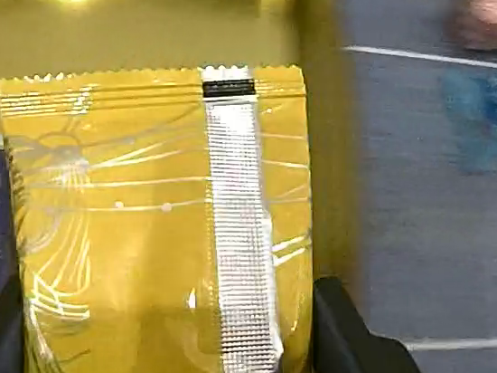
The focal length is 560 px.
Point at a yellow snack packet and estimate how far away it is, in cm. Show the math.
Pixel: (160, 191)
Edges: (24, 298), (310, 288)
Size in the image = √((310 - 24)² + (298 - 288)²) = 286 px
Physical size ≈ 5.3 cm
Depth = focal length × physical size / size in the image = 560 × 5.3 / 286 = 10.4 cm
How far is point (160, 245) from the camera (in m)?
0.098
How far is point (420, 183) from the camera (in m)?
0.205
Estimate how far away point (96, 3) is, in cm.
24.3
